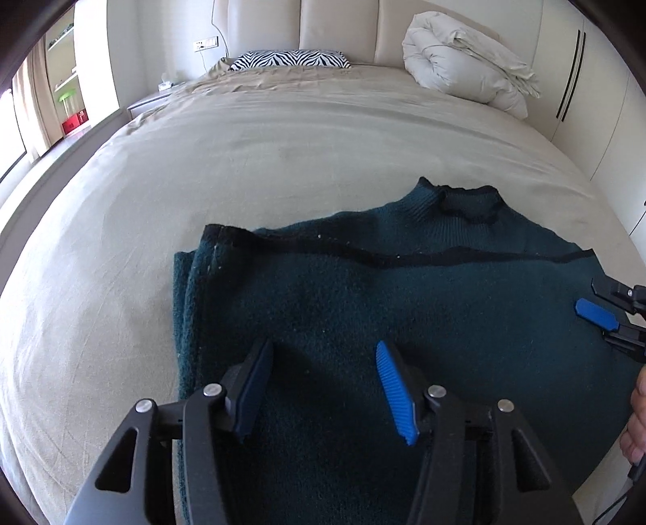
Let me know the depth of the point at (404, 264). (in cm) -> 15.1 centimeters
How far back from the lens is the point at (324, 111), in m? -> 0.367 meters
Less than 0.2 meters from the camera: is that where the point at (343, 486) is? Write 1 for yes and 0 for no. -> 1
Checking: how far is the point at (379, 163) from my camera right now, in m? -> 0.251 meters
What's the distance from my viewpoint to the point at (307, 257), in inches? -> 5.6 inches
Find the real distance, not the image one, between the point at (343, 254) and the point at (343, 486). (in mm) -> 125 millimeters
